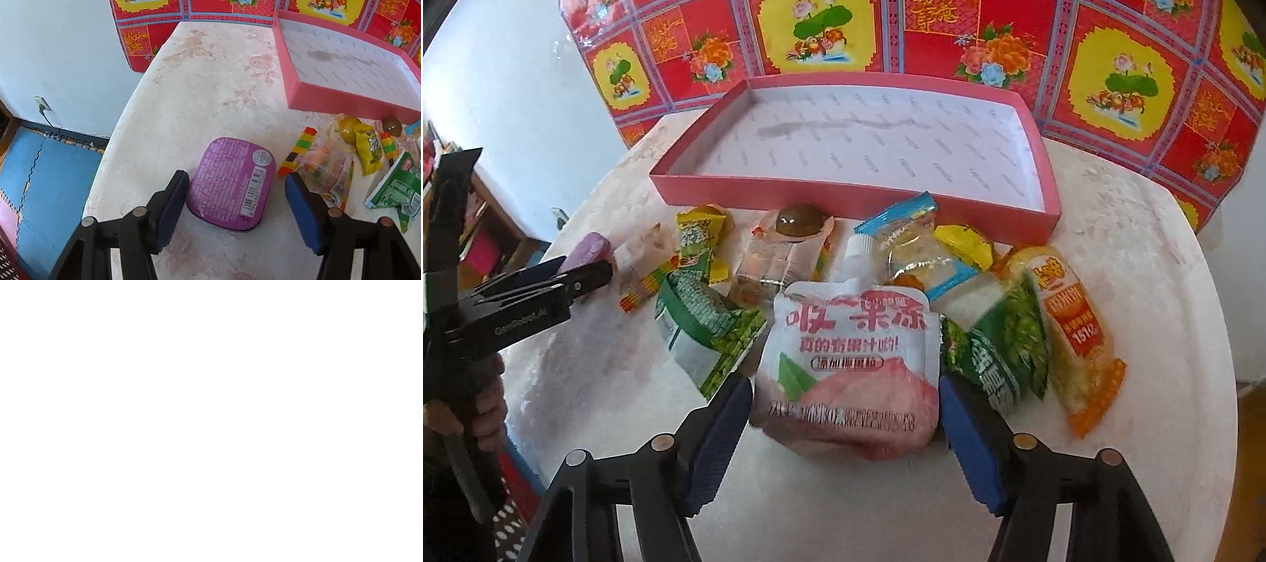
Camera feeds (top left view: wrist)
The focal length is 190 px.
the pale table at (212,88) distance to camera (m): 0.178
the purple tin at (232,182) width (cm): 4.6
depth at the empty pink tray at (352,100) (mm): 149
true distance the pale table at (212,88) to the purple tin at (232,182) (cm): 10.0
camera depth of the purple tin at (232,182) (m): 0.109
